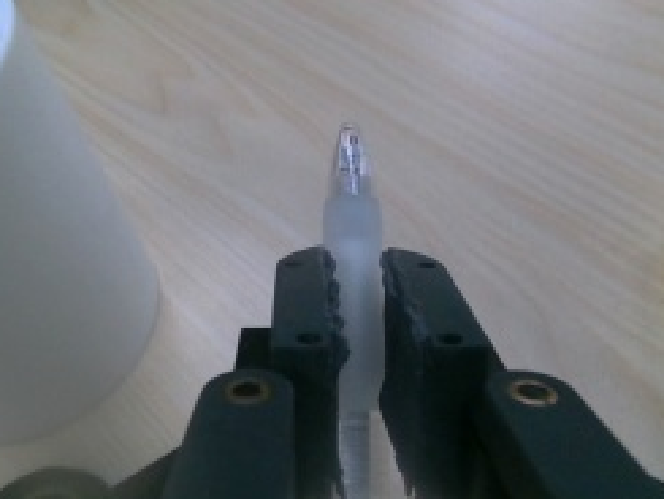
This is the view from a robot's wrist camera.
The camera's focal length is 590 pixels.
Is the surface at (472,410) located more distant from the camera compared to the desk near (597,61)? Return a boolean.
false
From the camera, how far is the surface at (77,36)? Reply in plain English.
The surface at (77,36) lies at roughly 0.272 m from the camera.
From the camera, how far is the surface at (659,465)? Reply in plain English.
In camera coordinates, the surface at (659,465) has a depth of 0.146 m.
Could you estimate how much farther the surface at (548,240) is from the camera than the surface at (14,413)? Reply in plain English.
The surface at (548,240) is more remote from the camera than the surface at (14,413) by 0.040 m.
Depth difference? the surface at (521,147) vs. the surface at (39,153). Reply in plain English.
The distance from the camera to the surface at (521,147) exceeds that to the surface at (39,153) by 0.094 m.
